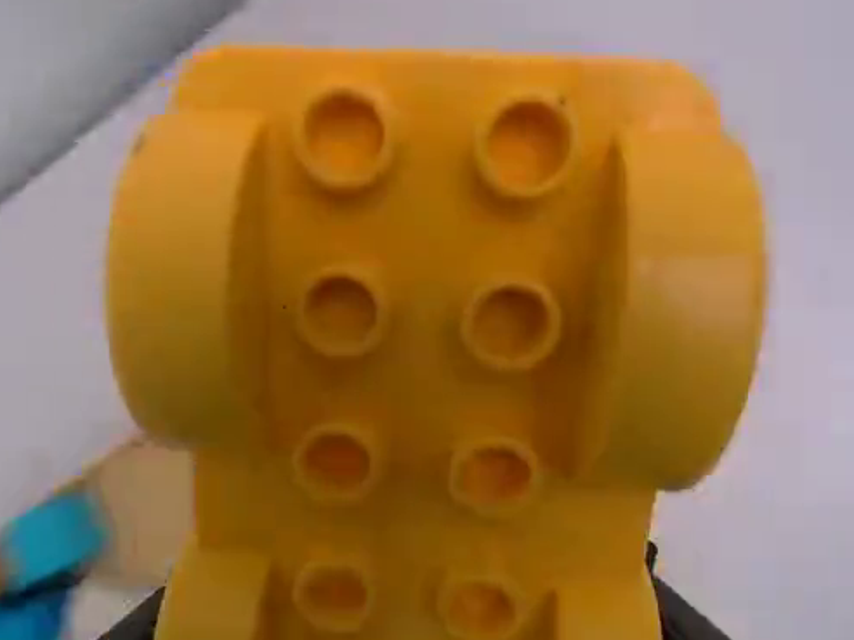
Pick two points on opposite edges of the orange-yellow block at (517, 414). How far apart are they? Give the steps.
Real span: about 5.6 cm
Edge pixels: (134, 414), (738, 414)
Span in the image = 738 - 134 = 604 px
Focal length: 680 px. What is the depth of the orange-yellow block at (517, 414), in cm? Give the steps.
Depth = focal length * real span / span in the image = 680 * 5.6 / 604 = 6.3 cm
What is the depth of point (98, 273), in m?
0.363
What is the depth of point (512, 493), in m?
0.071
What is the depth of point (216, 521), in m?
0.077
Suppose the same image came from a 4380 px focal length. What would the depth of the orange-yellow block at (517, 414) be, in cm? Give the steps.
Depth = focal length * real span / span in the image = 4380 * 5.6 / 604 = 40.6 cm
